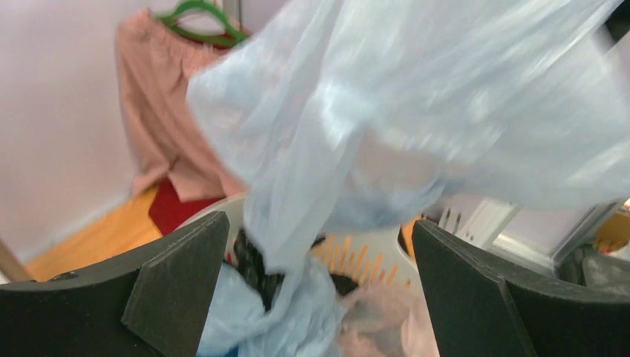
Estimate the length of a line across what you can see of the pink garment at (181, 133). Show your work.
True size ≈ 40.0 cm
Edges: (167, 28), (190, 199)
Apparent size = √((190 − 167)² + (199 − 28)²) = 173 px
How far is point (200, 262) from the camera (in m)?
0.118
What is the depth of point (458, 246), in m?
0.103
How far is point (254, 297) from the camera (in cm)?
35.2
